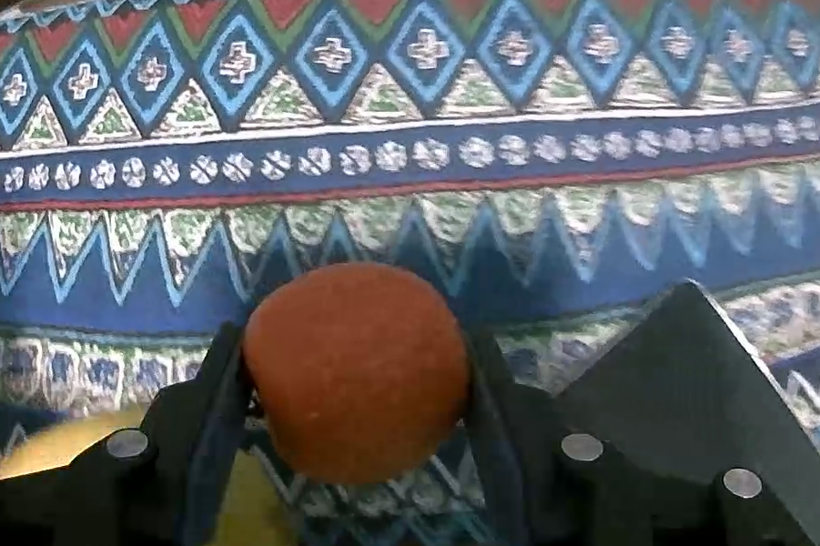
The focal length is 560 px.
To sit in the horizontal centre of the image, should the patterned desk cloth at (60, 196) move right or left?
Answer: right
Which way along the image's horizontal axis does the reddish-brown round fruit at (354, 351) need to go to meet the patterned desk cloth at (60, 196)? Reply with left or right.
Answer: left
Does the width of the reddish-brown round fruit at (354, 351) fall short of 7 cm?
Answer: yep
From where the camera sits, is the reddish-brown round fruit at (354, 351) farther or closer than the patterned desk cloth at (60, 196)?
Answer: closer
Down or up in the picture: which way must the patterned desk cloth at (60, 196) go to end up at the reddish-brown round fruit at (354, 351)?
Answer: down
